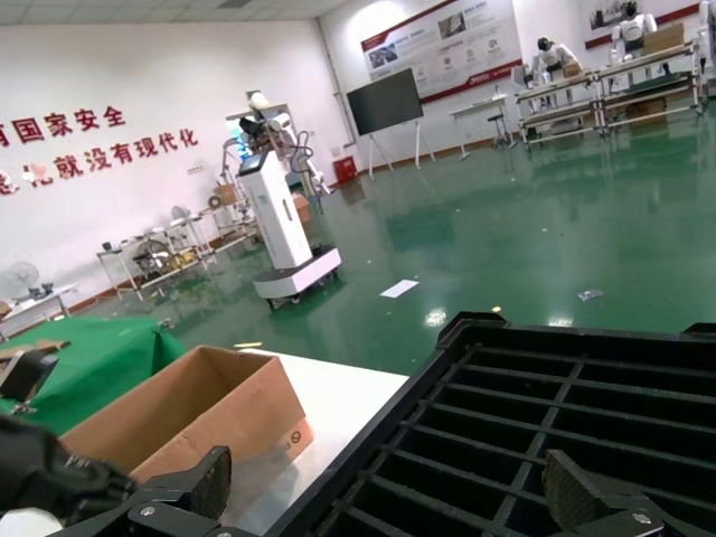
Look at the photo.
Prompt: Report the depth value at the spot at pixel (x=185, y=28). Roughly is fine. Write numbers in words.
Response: six hundred forty-one centimetres

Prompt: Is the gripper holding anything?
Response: No, nothing can be seen between the gripper's fingers.

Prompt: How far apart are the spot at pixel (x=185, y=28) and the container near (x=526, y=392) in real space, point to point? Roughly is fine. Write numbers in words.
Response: seven hundred fifty-two centimetres

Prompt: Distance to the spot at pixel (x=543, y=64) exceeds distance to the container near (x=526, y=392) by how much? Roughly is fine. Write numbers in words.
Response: five hundred thirty-eight centimetres

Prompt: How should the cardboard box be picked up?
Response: Grip one of its upright walls gently, without squeezing hard enough to crush the cardboard.

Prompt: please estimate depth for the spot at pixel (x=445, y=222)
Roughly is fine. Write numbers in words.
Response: four hundred thirty-six centimetres

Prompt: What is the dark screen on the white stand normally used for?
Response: It is normally used to show presentations, videos or other information to people in the room.

